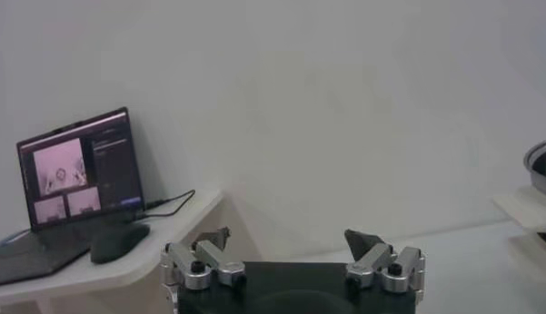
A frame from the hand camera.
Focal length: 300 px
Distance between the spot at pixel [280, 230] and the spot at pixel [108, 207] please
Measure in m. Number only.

0.428

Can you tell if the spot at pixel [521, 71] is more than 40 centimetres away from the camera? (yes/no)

yes

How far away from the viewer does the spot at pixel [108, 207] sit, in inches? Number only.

29.1

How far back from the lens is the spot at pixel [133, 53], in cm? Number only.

72.0

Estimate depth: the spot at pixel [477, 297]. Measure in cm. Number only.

44.6

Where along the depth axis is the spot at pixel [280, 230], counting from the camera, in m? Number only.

0.723

